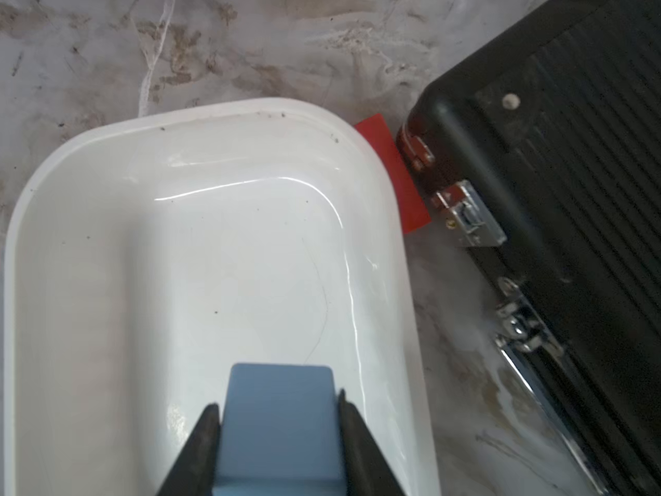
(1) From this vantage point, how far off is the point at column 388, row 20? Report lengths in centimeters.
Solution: 20.5 cm.
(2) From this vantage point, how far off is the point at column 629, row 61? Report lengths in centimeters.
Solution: 14.2 cm.
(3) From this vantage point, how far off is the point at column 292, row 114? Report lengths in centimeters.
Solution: 13.8 cm.
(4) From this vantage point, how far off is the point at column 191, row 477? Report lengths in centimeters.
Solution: 6.8 cm.
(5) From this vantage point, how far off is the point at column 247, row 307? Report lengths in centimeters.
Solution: 19.2 cm.
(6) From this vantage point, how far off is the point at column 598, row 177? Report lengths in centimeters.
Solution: 14.0 cm.
